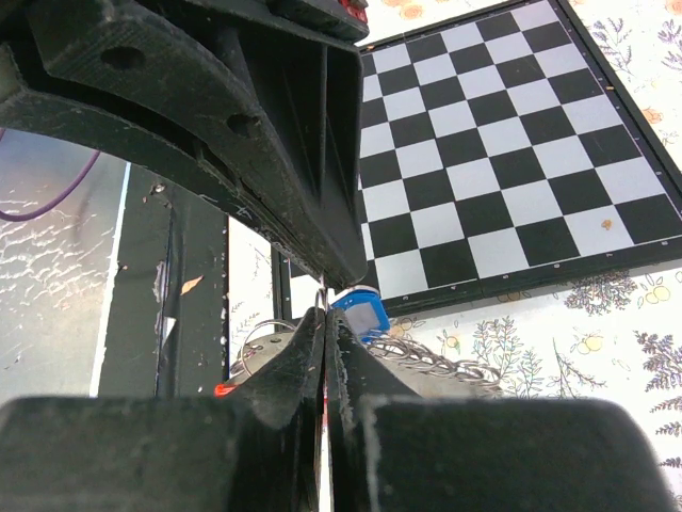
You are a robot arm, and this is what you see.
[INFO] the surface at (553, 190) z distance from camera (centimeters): 35.8
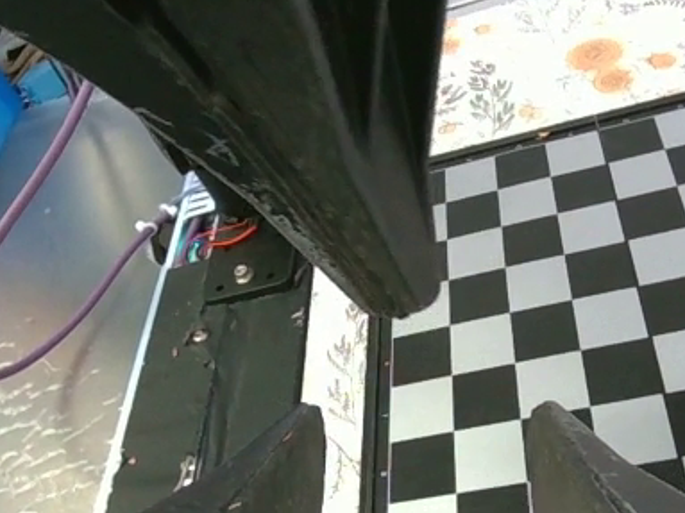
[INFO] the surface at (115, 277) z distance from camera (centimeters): 63.2
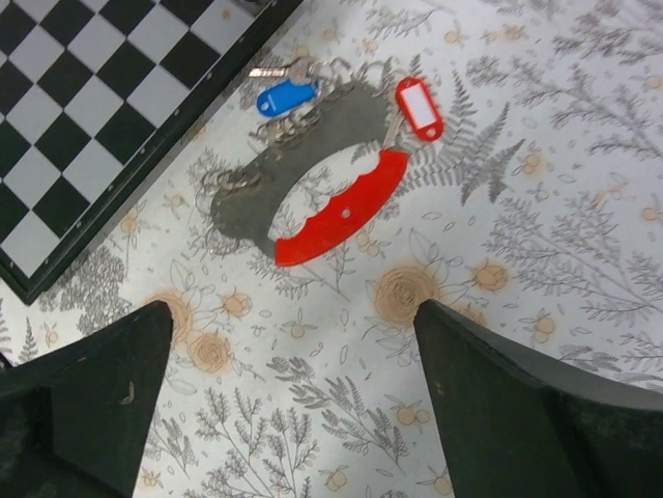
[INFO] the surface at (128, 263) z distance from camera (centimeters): 32.4
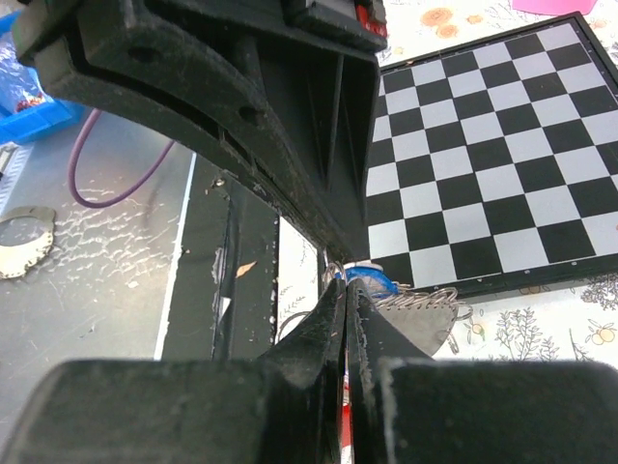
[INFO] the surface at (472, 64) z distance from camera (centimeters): 45.8
